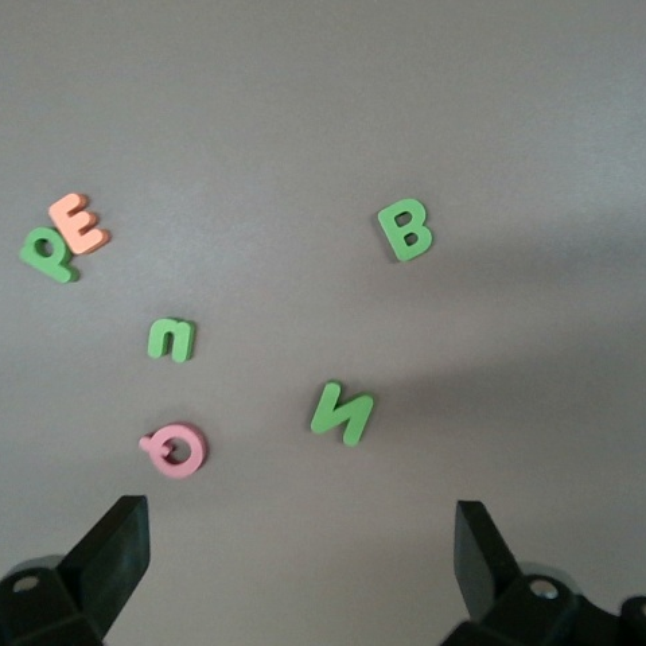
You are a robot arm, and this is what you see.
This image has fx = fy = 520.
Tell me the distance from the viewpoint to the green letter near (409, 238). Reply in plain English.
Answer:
Roughly 11.6 inches from the viewpoint.
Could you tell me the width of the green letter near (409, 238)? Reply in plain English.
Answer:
About 0.9 inches, judging by the image.
